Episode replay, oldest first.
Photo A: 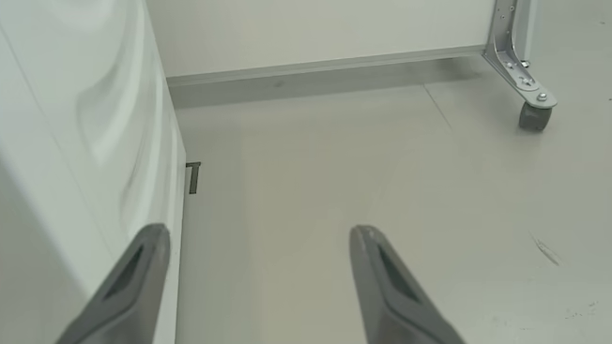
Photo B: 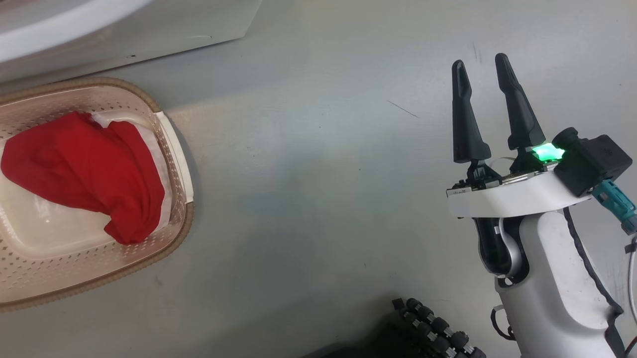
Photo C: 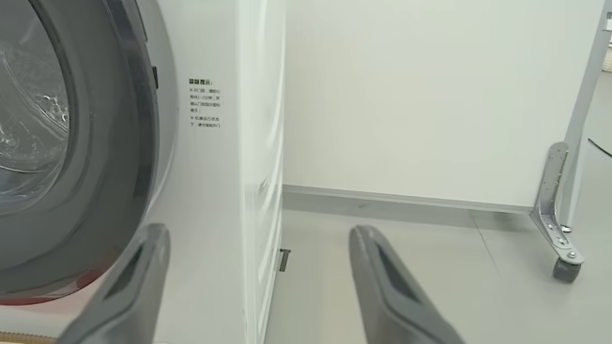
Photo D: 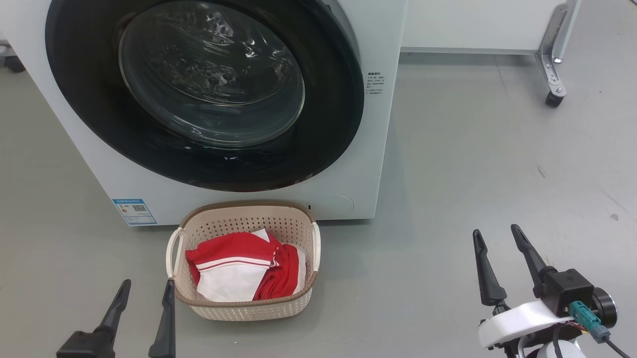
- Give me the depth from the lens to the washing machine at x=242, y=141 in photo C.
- about 43 cm
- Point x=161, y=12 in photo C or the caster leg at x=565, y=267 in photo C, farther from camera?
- the caster leg at x=565, y=267 in photo C
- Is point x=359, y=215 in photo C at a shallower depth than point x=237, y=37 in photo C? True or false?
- false
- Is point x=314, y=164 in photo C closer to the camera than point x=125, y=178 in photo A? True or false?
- false
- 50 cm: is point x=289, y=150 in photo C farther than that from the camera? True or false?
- true
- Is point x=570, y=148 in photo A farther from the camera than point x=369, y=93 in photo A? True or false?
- false
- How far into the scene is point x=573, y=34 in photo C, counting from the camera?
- about 93 cm
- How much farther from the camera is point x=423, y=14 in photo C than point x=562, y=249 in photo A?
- 33 cm
